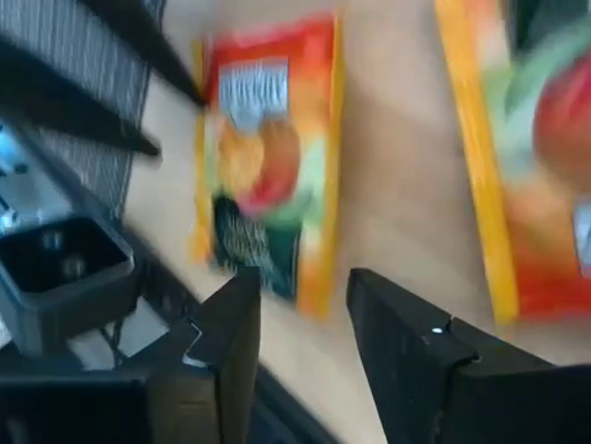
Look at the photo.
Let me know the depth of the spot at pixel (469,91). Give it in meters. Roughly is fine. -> The depth is 0.08 meters.
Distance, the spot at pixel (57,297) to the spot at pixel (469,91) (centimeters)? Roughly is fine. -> 14 centimeters or so.
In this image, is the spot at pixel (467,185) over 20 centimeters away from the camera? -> no
